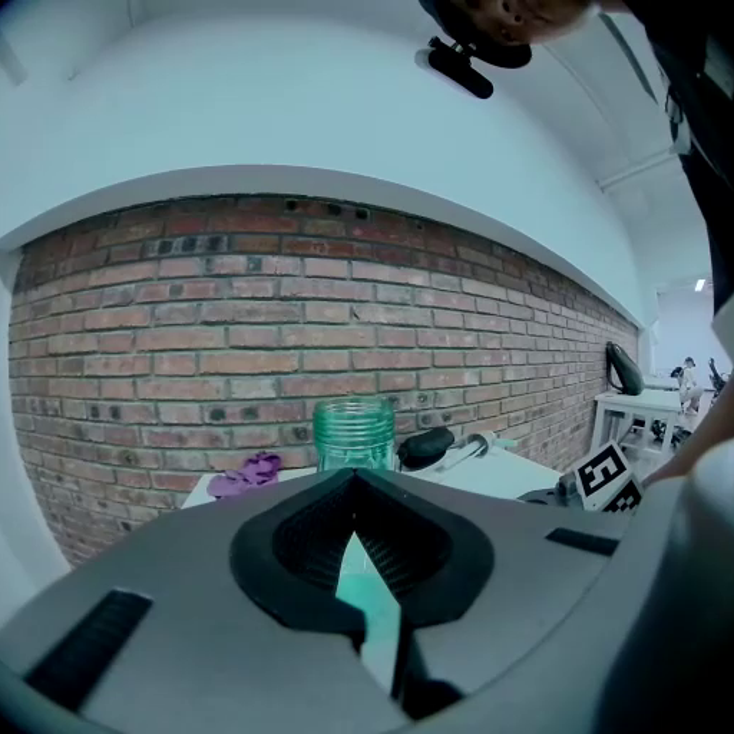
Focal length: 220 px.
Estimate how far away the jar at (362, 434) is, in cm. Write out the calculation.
Actual span ≈ 5.7 cm
Endpoints: (314, 434), (393, 434)
Apparent span = 393 − 314 = 79 px
Distance from the camera = focal length × actual span / apparent span = 220 × 5.7 / 79 = 15.9 cm
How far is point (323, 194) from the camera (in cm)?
44.4
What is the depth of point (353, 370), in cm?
53.4
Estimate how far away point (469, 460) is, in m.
0.49
